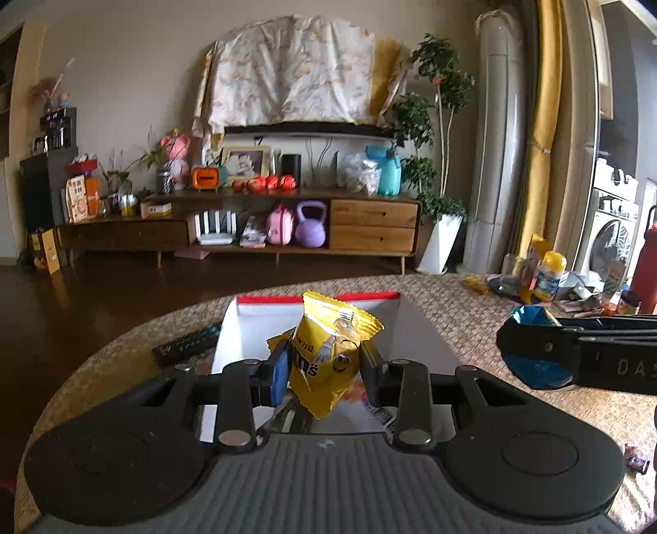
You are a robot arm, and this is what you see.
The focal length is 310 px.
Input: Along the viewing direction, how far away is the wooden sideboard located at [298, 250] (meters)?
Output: 1.72
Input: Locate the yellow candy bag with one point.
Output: [329, 362]
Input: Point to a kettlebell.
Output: [310, 225]
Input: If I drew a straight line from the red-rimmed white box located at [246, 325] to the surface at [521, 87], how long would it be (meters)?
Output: 1.86
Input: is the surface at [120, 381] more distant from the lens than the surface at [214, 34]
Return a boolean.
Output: false
